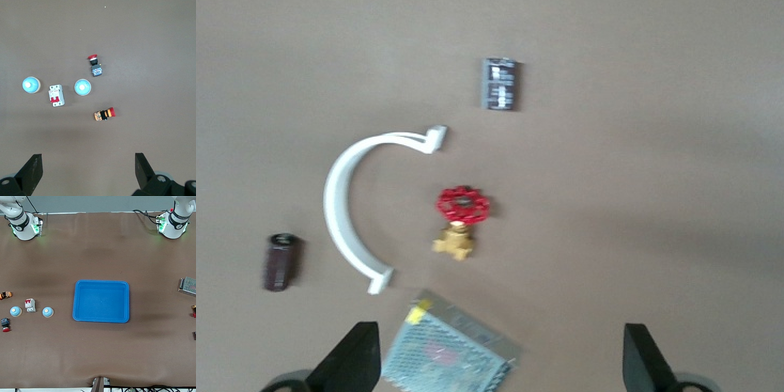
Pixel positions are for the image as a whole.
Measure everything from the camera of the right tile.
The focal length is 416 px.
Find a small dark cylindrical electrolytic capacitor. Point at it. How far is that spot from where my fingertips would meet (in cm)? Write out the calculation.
Where the fingertips would meet: at (501, 345), depth: about 16.4 cm
Small dark cylindrical electrolytic capacitor: at (280, 263), depth: about 46.3 cm
Ahead = object depth - fingertip depth = 46.3 - 16.4 = 29.9 cm
Right of the fingertips: about -26.9 cm
Down from the fingertips: about 2.1 cm
Distance = sqrt(ahead^2 + right^2 + down^2) = sqrt(29.9^2 + (-26.9)^2 + 2.1^2) = 40.3 cm
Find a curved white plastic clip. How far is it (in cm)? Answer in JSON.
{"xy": [338, 204], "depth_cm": 44.7}
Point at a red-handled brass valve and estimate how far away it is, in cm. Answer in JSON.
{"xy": [461, 218], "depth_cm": 39.3}
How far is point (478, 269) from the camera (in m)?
0.45
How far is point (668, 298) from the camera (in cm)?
42.5
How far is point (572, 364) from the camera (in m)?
0.46
